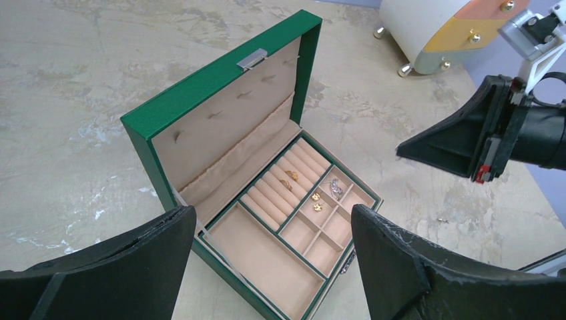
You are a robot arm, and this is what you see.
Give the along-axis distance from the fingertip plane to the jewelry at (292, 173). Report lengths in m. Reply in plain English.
0.179m or so.
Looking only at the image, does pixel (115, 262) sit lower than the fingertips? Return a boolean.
True.
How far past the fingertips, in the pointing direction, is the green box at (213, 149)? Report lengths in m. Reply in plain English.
0.133m more.
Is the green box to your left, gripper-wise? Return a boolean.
True
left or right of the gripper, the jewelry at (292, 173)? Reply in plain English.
Right, that's it.
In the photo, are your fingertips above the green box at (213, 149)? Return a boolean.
False.
